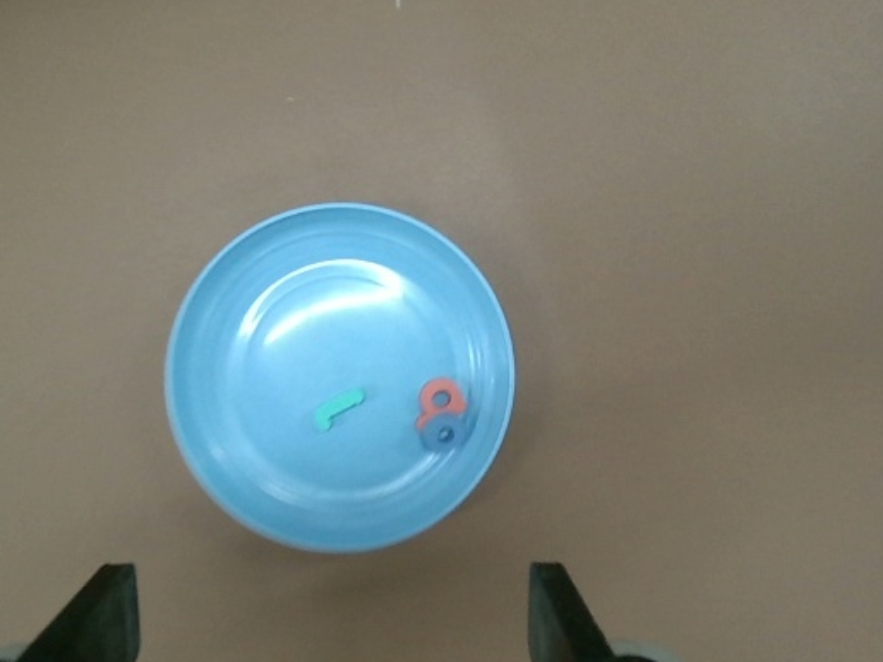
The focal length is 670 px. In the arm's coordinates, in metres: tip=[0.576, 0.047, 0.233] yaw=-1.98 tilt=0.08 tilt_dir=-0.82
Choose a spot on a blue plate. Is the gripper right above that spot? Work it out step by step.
Blue plate: pixel (338, 405)
Where the gripper would land: (348, 427)
Offset right in the picture ≈ -0.006 m
Offset up in the picture ≈ 0.013 m
Picture right, in the arm's axes = (cos(yaw), sin(yaw)) = (cos(-1.98), sin(-1.98)) = (-0.398, -0.917)
Picture up, in the arm's axes = (-sin(yaw), cos(yaw)) = (0.917, -0.398)
Move = offset right × picture right + offset up × picture up = -0.006 × (-0.398, -0.917) + 0.013 × (0.917, -0.398) = (0.014, 0.000) m
Goal = tip + move = (0.576, 0.047) + (0.014, 0.000) = (0.590, 0.047) m
Distance to move = √(0.014² + 0.000²) = 0.014 m
Lined up (within 0.02 m)? 0.014 < 0.02, so yes
